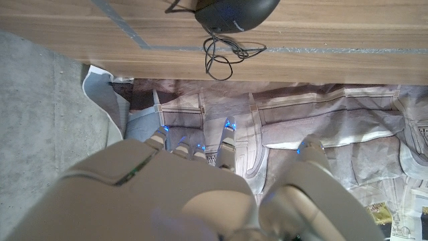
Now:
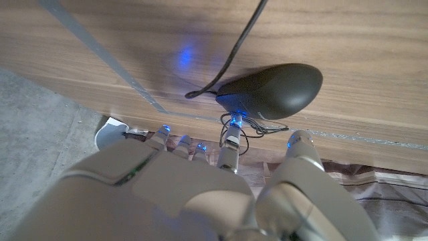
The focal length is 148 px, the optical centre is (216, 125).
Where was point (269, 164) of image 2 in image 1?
[254, 94]
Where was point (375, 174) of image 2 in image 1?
[344, 90]
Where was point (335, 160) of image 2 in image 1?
[312, 82]
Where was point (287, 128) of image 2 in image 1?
[265, 48]
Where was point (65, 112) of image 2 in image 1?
[43, 62]
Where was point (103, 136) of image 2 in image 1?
[90, 86]
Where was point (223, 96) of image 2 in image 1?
[200, 10]
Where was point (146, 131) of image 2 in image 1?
[131, 78]
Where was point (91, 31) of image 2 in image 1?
out of view
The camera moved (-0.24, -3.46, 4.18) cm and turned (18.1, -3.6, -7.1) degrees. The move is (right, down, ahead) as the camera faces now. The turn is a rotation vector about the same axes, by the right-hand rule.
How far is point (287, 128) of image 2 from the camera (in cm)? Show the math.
Same point in image 1: (265, 48)
Lens distortion: small, but non-square pixels can throw off triangulation
Depth ≈ 27.0 cm
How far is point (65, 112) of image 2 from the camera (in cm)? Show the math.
Same point in image 1: (43, 62)
Lens distortion: small, but non-square pixels can throw off triangulation
Depth ≈ 34.7 cm
